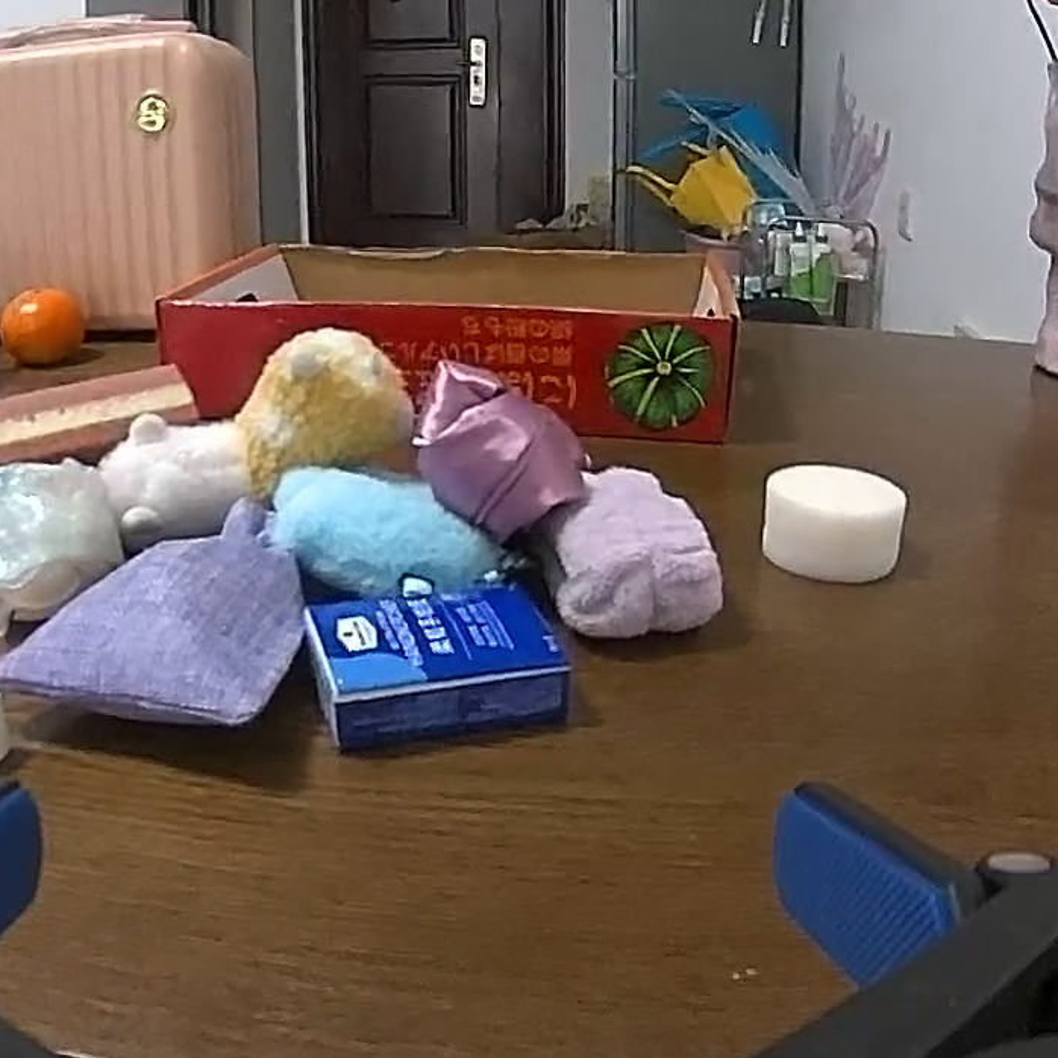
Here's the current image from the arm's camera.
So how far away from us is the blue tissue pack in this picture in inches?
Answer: 13.3
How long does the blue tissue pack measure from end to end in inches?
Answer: 3.1
